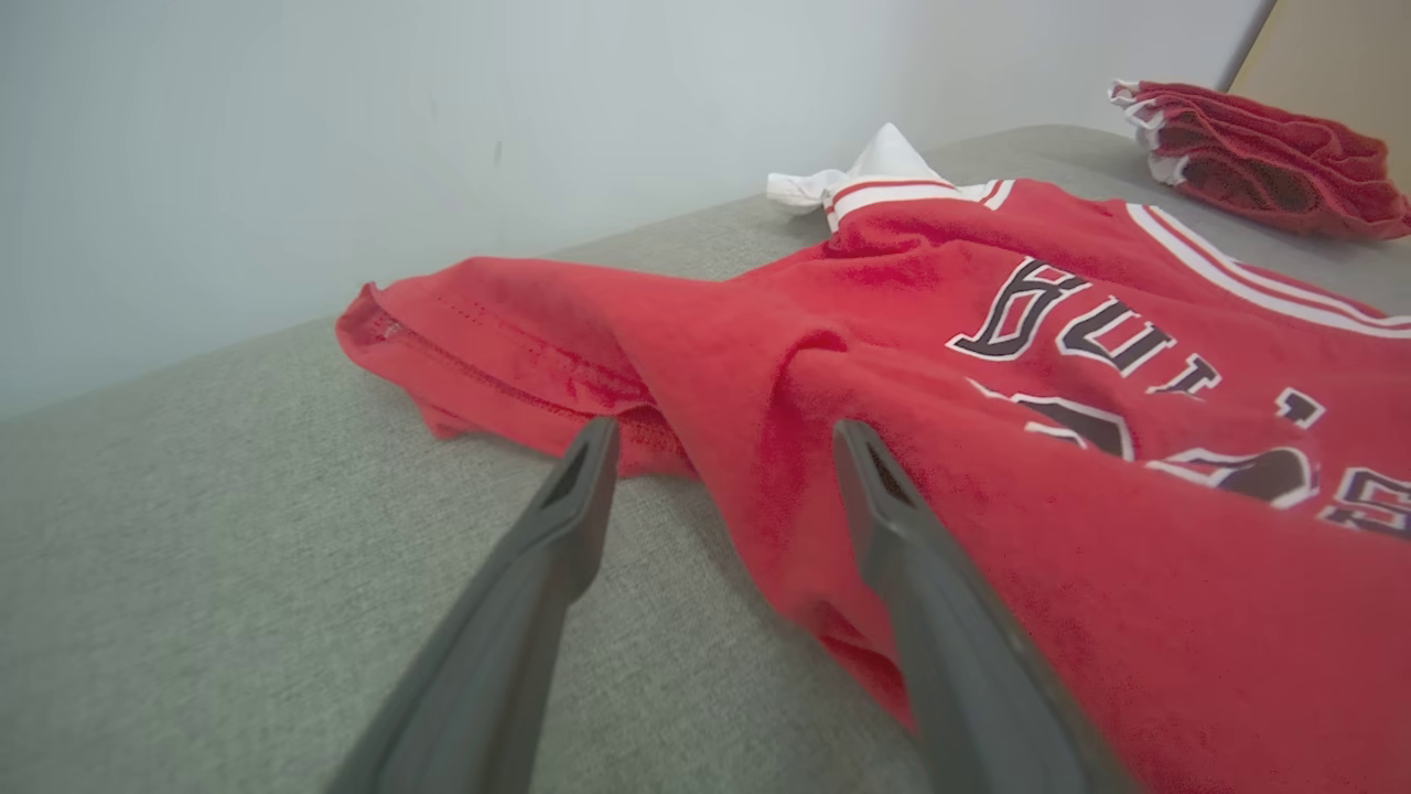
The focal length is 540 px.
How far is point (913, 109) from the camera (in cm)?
56.1
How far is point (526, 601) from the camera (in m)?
0.07
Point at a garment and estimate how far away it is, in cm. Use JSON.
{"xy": [1133, 404], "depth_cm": 14.4}
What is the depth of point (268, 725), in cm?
9.5
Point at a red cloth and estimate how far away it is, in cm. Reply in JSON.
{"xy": [1281, 167], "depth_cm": 26.6}
